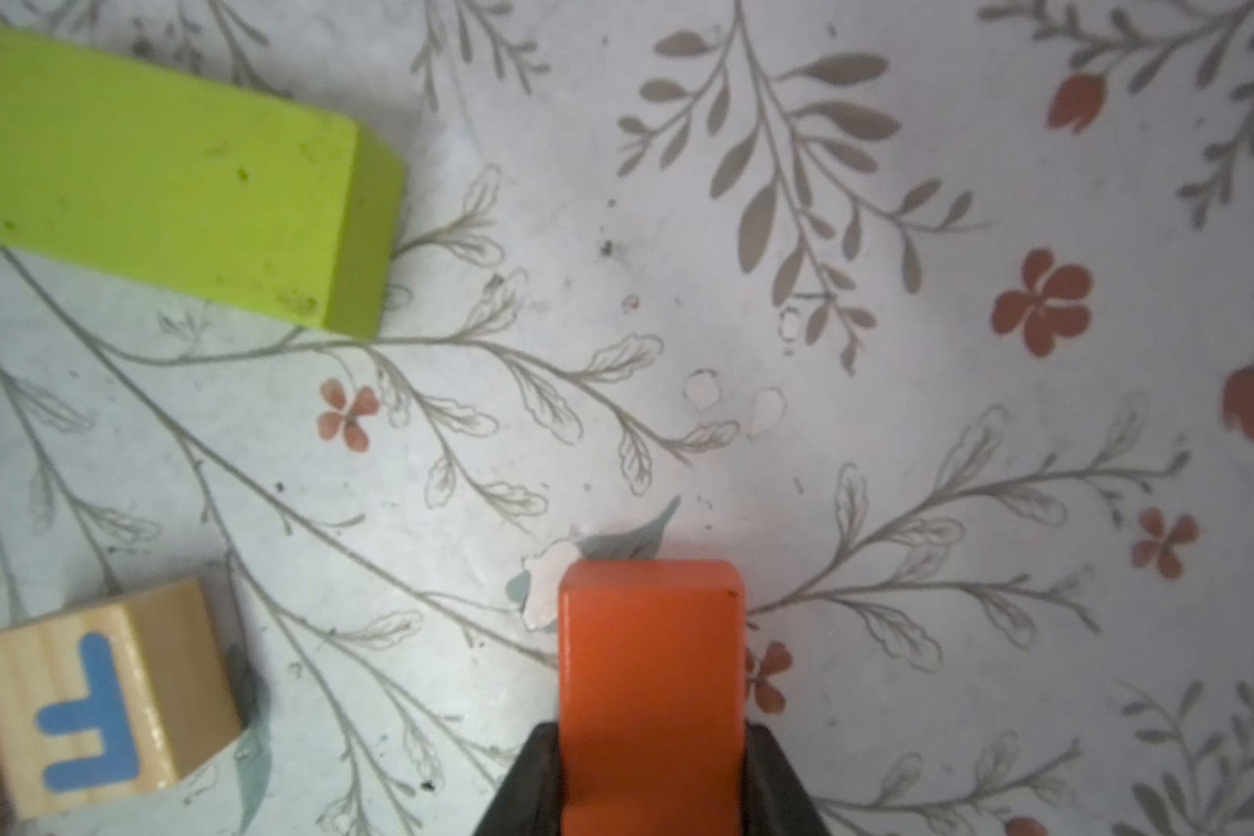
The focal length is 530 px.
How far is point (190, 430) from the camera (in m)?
0.096
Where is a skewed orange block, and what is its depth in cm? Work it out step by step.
Position in the image: (650, 616)
Edge pixels: (560, 748), (743, 750)
Apparent size = √((743 - 560)² + (750 - 748)²) = 183 px
Real size ≈ 2.9 cm
Depth = focal length × real size / apparent size = 530 × 2.9 / 183 = 8.4 cm
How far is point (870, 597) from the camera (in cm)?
9.6
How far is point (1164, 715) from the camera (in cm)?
9.6
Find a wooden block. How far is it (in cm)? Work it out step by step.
Position in the image: (103, 691)
Edge pixels: (79, 608), (132, 794)
Apparent size = √((132 - 79)² + (794 - 608)²) = 193 px
Real size ≈ 3.0 cm
Depth = focal length × real size / apparent size = 530 × 3.0 / 193 = 8.2 cm
